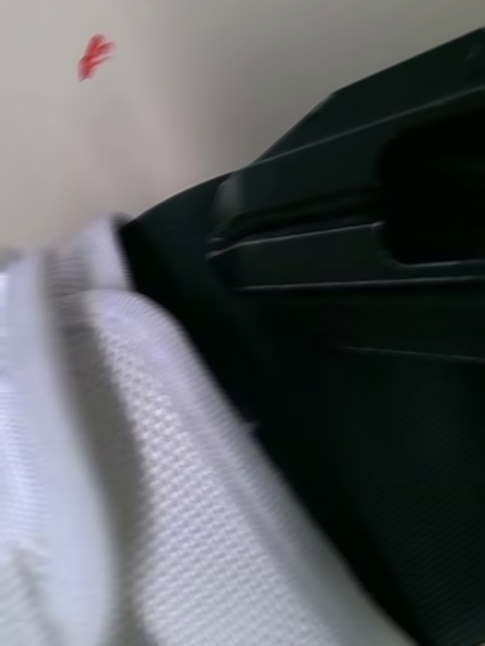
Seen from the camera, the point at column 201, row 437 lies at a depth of 74 millimeters.
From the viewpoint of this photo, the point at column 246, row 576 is 73 millimeters away.
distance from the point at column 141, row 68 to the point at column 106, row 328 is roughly 85 millimeters
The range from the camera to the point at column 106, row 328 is 81 millimeters.
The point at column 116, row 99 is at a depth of 141 millimeters.
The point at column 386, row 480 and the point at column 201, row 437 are 30 millimeters apart.
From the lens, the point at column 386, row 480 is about 85 millimeters away.
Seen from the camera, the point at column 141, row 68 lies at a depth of 136 millimeters.
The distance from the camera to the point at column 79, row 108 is 150 millimeters.
